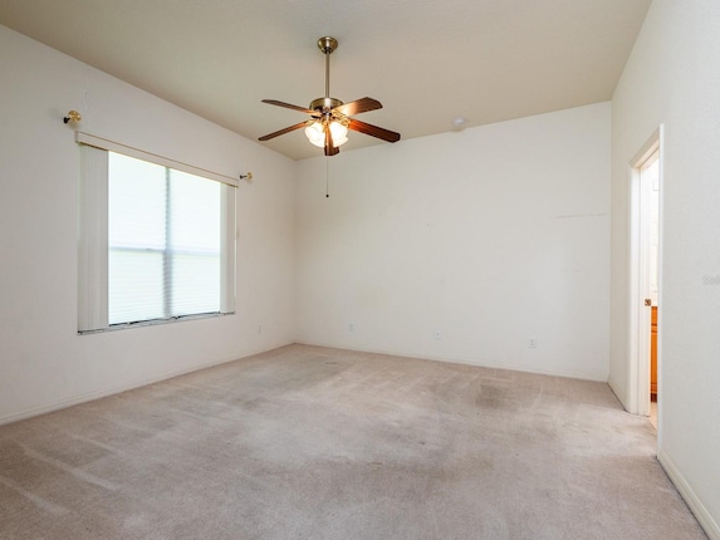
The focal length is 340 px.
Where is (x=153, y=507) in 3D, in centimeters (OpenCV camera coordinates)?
(-101, 116, 159)

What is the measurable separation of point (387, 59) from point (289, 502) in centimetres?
328

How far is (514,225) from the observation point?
4149 mm

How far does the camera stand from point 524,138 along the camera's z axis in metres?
4.11

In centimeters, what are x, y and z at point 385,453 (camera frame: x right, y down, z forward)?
(15, 117, 214)

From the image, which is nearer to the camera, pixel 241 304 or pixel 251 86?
pixel 251 86

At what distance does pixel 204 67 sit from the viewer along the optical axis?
9.96 ft

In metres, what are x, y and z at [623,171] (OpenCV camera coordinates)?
(2.32, -0.86, 3.12)

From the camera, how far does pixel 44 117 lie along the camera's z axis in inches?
106

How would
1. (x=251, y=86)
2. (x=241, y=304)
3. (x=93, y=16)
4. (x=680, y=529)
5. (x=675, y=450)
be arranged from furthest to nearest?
1. (x=241, y=304)
2. (x=251, y=86)
3. (x=93, y=16)
4. (x=675, y=450)
5. (x=680, y=529)

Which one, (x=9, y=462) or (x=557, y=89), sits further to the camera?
(x=557, y=89)

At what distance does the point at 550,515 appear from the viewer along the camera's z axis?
1606 millimetres

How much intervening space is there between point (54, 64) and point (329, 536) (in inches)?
156

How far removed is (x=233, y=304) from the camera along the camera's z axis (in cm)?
445

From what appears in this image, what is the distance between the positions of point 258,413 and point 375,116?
3.37m

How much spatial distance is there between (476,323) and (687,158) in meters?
2.78

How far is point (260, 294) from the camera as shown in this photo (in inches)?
192

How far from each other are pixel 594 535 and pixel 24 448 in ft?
10.7

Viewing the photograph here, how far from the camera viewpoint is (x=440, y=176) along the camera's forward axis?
4552 mm

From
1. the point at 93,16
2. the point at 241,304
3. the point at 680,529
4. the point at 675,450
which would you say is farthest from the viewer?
the point at 241,304

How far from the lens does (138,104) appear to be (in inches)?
132

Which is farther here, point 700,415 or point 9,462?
point 9,462

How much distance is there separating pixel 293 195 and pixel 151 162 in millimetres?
2365
